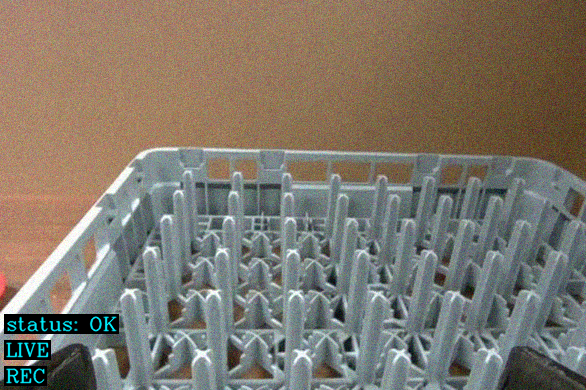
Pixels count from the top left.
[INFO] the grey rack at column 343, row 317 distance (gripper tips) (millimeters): 310
